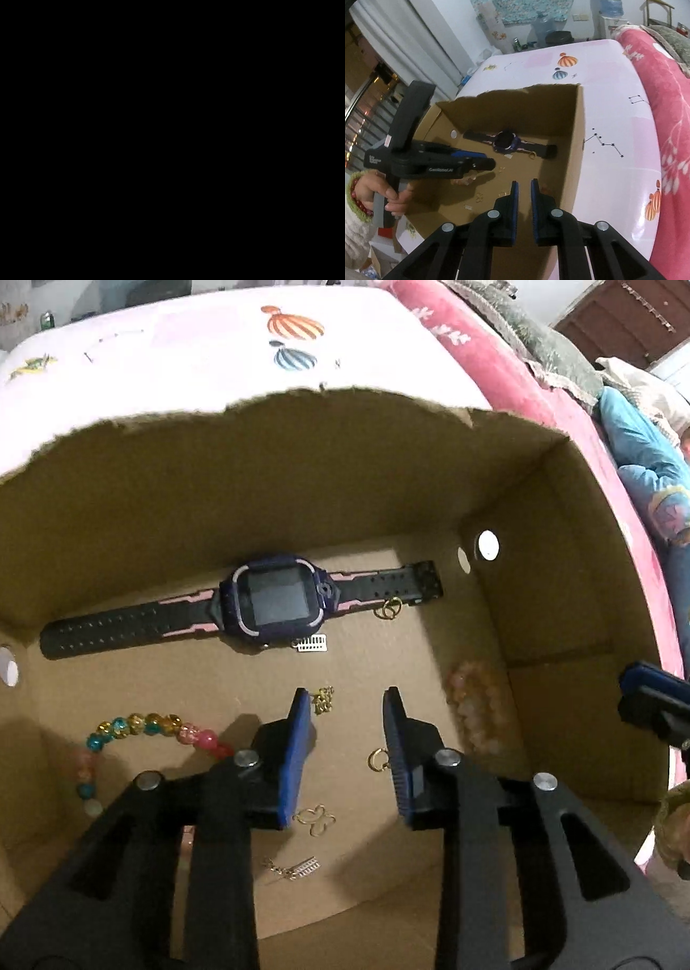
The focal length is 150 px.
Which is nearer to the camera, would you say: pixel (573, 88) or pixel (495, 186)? Pixel (573, 88) is closer to the camera.
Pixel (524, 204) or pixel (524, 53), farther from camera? Looks like pixel (524, 53).
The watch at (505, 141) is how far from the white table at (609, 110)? I get 8.0 inches.
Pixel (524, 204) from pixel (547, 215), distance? Around 5.8 inches, point to point.
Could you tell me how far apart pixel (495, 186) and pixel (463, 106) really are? Roughly 6.2 inches.
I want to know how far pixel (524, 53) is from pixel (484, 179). approx 19.0 inches
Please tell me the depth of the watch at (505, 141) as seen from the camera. 10.8 inches, roughly.
